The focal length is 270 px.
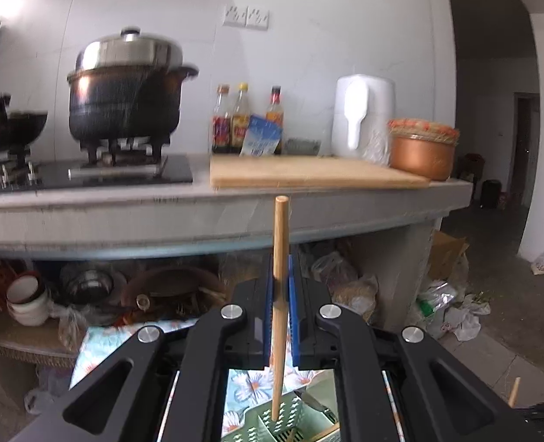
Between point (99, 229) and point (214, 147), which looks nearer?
point (99, 229)

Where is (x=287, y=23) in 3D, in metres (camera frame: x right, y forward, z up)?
(0.055, 0.826, 0.765)

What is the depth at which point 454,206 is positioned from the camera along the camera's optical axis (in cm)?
61.9

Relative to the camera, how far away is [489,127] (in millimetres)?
3219

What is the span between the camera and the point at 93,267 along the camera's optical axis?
70.4 centimetres

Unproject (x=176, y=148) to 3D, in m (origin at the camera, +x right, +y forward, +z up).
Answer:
(-0.333, 0.853, 0.245)

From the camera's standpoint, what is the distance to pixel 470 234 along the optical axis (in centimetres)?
235.1

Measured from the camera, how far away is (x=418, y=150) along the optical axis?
0.585 metres

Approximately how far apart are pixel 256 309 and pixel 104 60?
0.531 m

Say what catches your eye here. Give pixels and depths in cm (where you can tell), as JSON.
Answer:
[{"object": "mint green utensil caddy", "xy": [253, 440]}, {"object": "wooden chopstick", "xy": [280, 310]}, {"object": "cutting board", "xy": [313, 175], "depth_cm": 45.5}, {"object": "grey counter", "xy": [193, 219], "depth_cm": 38.4}, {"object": "black pot", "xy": [127, 102], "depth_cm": 40.8}, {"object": "copper bowl", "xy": [422, 149], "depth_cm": 57.7}]

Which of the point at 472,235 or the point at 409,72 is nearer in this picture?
the point at 409,72

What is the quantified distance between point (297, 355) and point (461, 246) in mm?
1431

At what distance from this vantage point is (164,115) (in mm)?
491

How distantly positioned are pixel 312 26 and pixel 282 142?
1.706 feet

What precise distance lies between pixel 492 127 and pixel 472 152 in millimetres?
632

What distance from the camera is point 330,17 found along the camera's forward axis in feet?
2.845

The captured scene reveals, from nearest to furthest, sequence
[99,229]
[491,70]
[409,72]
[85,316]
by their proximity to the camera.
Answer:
[99,229] → [85,316] → [409,72] → [491,70]

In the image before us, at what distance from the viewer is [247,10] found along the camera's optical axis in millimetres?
762
